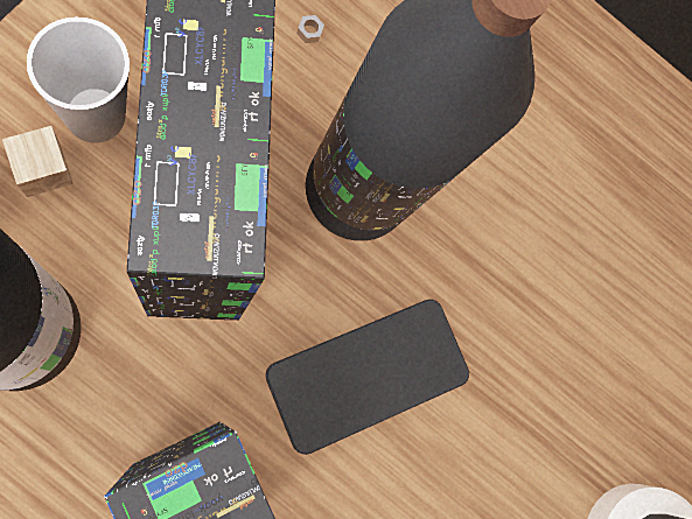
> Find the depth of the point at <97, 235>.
57.1 cm.
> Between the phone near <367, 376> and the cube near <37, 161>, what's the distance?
29.0 cm.
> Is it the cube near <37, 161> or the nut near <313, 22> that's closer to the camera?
The cube.
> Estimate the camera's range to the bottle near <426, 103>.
37.2 cm.
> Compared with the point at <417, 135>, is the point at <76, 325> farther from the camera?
Yep.
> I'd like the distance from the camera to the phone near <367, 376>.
58.5 cm.
